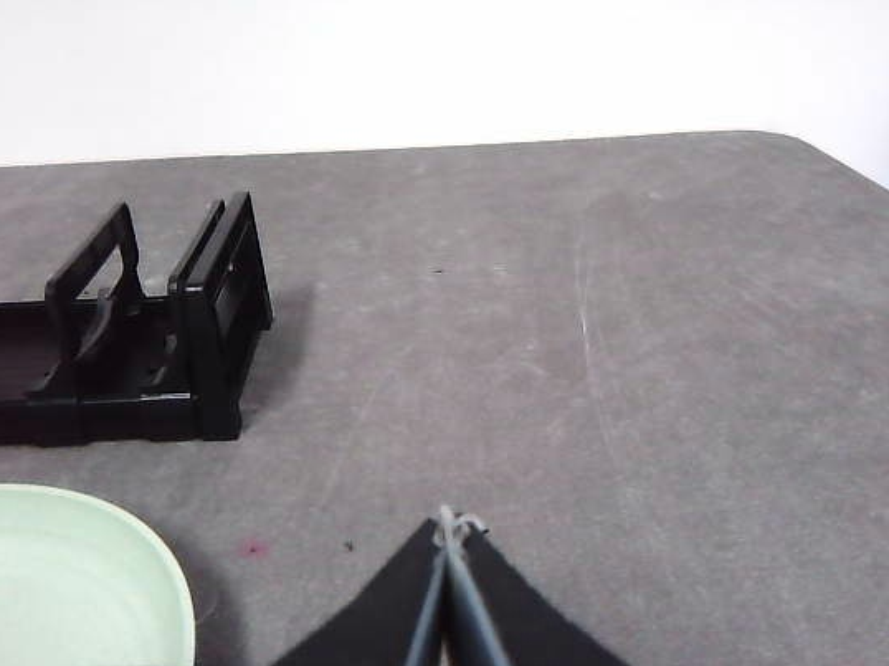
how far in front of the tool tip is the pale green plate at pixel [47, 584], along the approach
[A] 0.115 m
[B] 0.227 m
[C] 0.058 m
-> A
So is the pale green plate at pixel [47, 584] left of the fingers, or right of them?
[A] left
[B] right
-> A
